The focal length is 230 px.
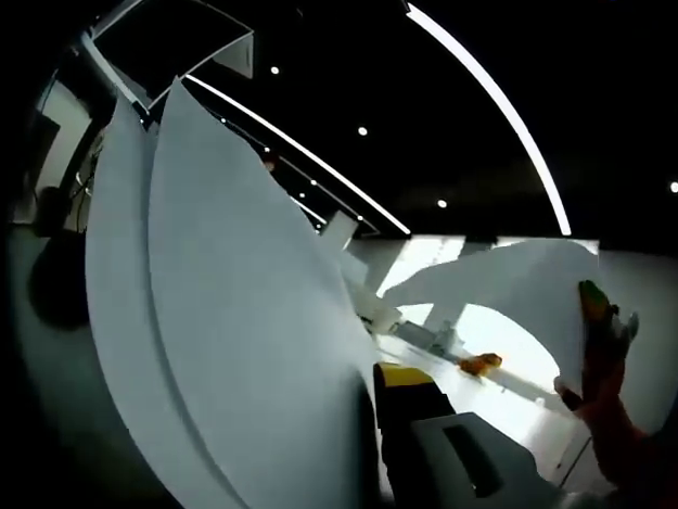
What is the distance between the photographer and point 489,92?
1.074 m

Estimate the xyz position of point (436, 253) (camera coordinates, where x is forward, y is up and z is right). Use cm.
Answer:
(401.7, 2.2, 182.3)

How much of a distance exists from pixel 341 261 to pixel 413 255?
12.220ft

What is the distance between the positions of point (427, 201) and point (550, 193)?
2.231 metres

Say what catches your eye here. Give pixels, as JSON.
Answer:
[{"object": "bright table", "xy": [511, 402]}]

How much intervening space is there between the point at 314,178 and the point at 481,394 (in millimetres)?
5396

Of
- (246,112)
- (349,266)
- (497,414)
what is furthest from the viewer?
(246,112)

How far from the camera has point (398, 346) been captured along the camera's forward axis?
0.903 m

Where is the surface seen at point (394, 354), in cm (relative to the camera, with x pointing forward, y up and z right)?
(65.8, -31.5, 17.0)

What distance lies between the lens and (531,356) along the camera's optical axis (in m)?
1.604

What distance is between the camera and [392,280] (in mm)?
4727

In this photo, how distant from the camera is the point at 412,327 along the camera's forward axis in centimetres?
197.9

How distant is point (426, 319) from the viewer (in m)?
3.272

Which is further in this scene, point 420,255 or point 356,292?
point 420,255

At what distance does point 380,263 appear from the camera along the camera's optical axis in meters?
5.540

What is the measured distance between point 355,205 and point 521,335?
15.033 ft

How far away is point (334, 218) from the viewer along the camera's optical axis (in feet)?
19.981

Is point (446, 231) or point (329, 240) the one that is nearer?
point (446, 231)
